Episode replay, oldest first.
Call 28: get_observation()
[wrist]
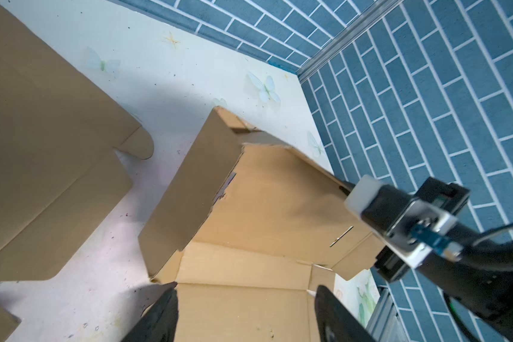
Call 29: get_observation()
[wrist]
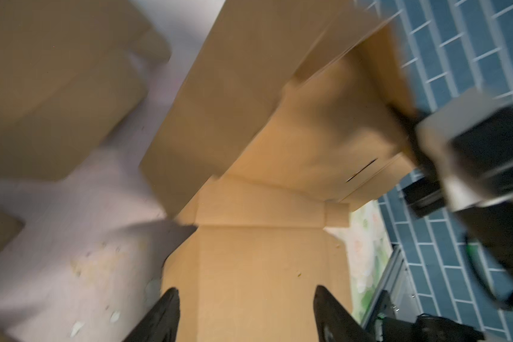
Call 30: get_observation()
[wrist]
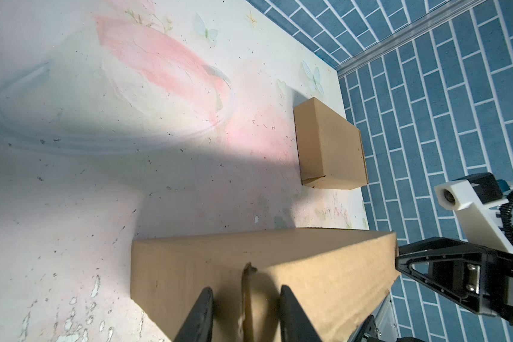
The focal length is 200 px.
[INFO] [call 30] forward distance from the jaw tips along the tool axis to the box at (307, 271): 1.8 centimetres.
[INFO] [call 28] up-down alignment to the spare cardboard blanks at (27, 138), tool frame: 3.0 centimetres up.
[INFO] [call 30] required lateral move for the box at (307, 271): Right.
